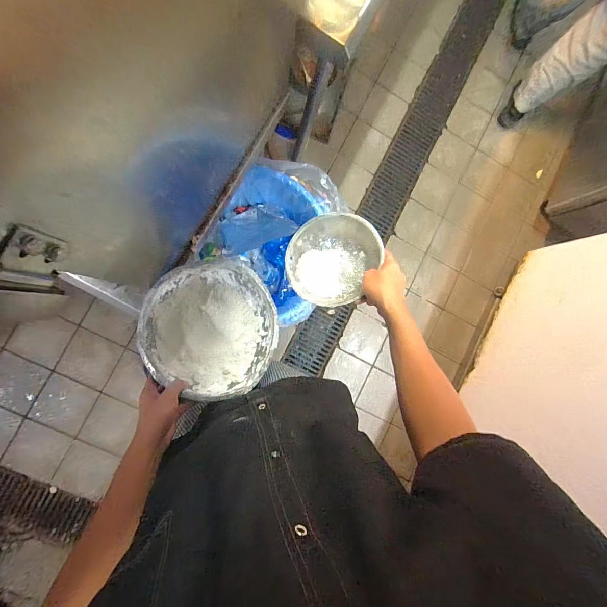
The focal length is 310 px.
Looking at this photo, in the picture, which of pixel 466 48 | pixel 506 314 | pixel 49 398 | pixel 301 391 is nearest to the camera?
pixel 301 391

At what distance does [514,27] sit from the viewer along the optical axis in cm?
165.9

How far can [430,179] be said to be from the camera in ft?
5.27

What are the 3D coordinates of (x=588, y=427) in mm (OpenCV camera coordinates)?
(998, 433, 1094)

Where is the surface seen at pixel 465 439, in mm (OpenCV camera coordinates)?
(200, 168, 383)

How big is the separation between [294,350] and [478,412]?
87.4cm

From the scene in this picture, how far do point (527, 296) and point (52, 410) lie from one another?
215.3cm

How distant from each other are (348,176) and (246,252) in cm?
76.2

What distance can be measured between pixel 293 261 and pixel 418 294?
3.597 ft

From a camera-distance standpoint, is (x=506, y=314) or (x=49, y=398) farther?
(x=506, y=314)

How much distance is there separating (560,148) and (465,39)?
779 mm

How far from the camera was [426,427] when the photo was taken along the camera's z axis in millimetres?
413

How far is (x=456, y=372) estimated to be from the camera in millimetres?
1540

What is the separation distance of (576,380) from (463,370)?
452 mm

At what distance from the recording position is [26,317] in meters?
1.27

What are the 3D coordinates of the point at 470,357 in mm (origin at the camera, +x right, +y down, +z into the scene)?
(818, 265, 1531)

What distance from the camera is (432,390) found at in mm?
425

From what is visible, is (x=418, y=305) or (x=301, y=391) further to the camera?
(x=418, y=305)

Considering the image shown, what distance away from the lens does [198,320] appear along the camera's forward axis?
64.7 cm

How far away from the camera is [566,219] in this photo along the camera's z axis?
148.5 cm

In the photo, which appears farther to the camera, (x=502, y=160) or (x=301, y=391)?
(x=502, y=160)

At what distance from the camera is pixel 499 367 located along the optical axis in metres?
1.40

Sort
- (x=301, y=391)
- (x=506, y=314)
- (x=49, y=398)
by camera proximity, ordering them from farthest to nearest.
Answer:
(x=506, y=314)
(x=49, y=398)
(x=301, y=391)
